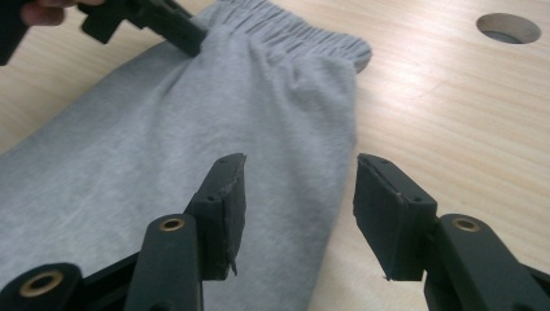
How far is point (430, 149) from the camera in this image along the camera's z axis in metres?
0.183

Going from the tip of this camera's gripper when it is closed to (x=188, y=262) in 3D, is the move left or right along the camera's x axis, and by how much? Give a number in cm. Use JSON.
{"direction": "left", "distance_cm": 2.6}

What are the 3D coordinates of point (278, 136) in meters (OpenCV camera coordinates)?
(0.002, -0.011, 0.175)

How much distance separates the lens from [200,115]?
18.9 centimetres

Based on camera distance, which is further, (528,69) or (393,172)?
(528,69)

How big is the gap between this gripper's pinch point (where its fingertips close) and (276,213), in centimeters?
4.7

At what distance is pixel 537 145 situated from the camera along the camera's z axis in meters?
0.179

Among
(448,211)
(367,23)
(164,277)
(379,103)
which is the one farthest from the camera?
(367,23)

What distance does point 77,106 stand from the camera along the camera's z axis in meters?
0.211

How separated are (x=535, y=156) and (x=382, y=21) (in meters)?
0.172

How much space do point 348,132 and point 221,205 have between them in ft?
0.369

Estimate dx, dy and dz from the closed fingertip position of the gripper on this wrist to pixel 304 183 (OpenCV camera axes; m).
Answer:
(0.007, 0.009, 0.043)

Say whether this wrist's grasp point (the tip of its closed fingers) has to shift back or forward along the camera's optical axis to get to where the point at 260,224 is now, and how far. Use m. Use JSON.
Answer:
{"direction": "forward", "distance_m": 0.035}

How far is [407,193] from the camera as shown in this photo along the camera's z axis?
2.89 inches

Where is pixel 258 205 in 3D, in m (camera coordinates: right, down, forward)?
(-0.009, 0.027, 0.154)

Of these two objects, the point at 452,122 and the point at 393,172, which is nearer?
the point at 393,172

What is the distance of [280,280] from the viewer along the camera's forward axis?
5.36 inches

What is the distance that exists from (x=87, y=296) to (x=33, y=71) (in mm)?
298

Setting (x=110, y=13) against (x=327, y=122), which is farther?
(x=110, y=13)

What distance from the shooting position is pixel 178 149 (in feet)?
0.584

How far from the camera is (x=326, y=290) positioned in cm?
13.3

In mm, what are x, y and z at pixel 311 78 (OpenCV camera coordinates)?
(24, -50, 183)

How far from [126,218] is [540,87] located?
0.972ft

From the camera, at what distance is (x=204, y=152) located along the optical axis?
6.85 inches

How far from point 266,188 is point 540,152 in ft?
0.571

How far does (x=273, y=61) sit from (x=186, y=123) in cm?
7.5

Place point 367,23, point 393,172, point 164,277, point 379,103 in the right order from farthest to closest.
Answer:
point 367,23
point 379,103
point 393,172
point 164,277
